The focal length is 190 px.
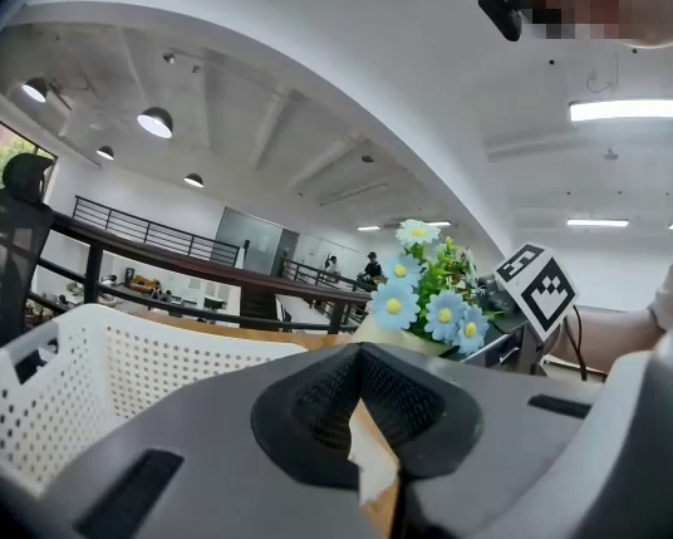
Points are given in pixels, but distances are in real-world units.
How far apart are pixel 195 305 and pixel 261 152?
498.0 cm

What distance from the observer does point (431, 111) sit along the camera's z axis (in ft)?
4.559

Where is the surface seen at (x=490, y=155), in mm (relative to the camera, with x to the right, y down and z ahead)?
(2360, -1761, 2073)

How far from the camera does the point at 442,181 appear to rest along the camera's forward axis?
1.461 m

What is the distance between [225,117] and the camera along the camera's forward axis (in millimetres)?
3171

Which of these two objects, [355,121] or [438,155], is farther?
[438,155]

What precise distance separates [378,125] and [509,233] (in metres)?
4.166

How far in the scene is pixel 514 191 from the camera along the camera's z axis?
8.457ft

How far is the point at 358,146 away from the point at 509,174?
284.7 cm

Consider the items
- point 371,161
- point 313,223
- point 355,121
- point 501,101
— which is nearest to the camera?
point 355,121

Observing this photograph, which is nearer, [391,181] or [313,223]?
[391,181]

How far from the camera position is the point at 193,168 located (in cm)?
455.6

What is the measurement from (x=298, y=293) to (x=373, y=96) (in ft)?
4.532

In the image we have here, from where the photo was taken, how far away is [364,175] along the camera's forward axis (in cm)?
416.5

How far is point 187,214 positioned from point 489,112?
7351 mm

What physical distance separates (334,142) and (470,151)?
103.75 inches

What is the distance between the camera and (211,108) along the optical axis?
113.05 inches

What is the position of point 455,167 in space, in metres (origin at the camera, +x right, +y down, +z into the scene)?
(1.260, -1.089, 1.630)

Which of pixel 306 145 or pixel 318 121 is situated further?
pixel 306 145

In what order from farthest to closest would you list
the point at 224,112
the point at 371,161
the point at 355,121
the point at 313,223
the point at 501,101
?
1. the point at 313,223
2. the point at 224,112
3. the point at 371,161
4. the point at 501,101
5. the point at 355,121

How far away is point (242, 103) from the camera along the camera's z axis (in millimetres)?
2753

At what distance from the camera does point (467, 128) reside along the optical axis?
5.972 feet

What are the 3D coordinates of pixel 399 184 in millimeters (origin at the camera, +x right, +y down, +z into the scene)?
(1471, -2015, 4033)
